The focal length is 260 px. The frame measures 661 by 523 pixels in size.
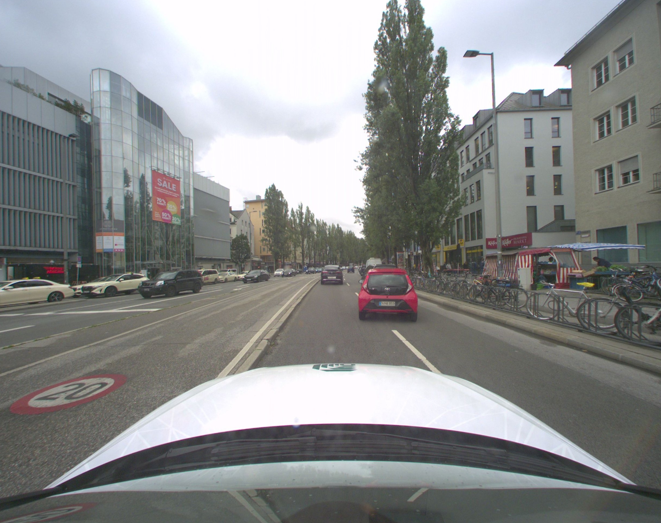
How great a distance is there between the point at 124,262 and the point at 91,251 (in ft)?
20.7

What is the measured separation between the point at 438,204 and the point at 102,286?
2727cm

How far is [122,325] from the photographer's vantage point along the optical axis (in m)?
6.94

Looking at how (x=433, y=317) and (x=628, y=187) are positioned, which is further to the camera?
(x=628, y=187)

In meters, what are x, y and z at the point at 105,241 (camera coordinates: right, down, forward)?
(-26.28, -2.32, 30.65)

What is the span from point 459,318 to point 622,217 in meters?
20.4

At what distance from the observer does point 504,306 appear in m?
8.00

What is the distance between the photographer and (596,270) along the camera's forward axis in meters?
12.2

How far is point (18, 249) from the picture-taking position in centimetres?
2646

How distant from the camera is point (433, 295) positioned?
12.2 meters

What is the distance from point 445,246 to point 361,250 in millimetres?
35707

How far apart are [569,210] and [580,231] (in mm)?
12515

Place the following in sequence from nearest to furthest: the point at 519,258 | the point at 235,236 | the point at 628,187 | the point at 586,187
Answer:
1. the point at 519,258
2. the point at 628,187
3. the point at 586,187
4. the point at 235,236

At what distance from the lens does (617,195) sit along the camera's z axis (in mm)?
18519

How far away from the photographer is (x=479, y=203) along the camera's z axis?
3239 cm

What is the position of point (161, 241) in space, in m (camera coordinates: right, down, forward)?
(-23.65, -2.73, 36.79)

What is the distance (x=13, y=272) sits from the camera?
2389 centimetres

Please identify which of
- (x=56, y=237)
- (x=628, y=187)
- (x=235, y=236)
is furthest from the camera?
(x=235, y=236)

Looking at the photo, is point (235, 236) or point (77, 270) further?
point (235, 236)

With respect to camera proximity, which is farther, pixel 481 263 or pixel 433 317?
pixel 481 263

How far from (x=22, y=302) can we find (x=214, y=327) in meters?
15.4

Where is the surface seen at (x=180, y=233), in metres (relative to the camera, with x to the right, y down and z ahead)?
(-22.85, -4.25, 39.94)

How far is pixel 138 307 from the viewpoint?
11799mm
